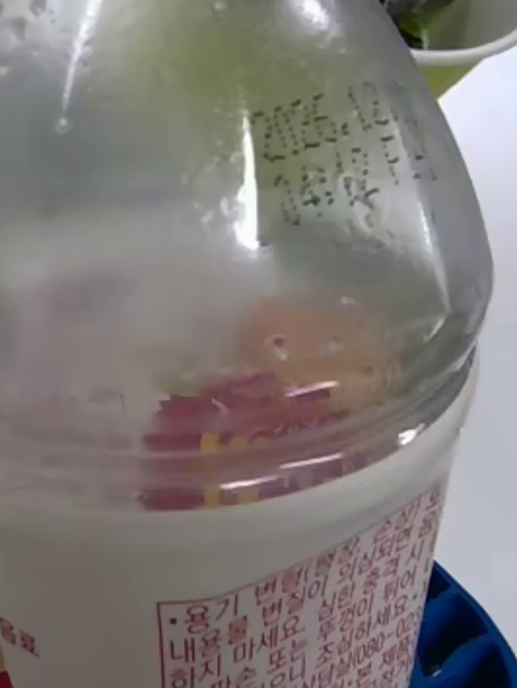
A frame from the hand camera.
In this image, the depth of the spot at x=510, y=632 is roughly 51.2 cm.
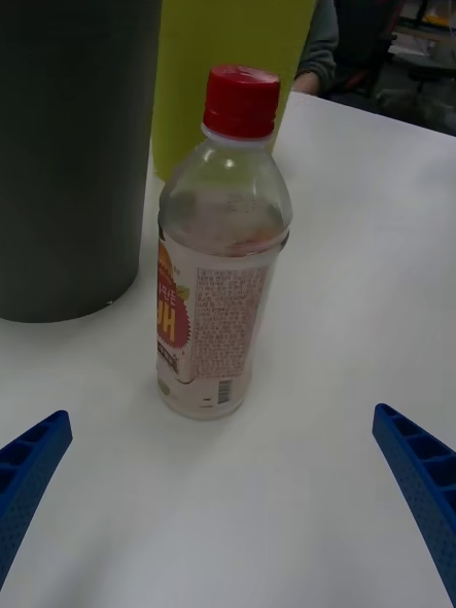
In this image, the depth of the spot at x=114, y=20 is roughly 20.7 cm.
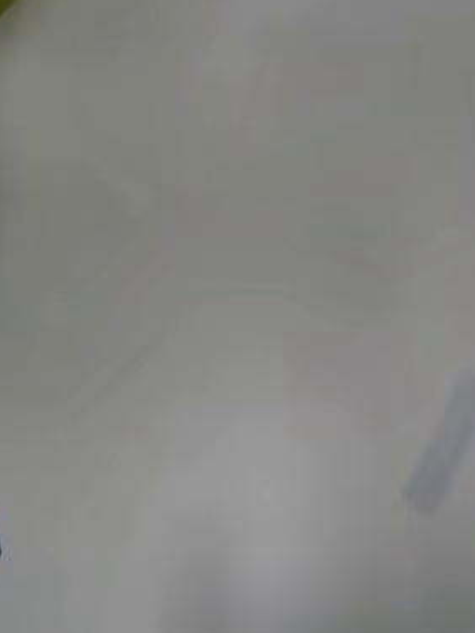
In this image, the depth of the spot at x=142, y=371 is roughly 40.1 cm.
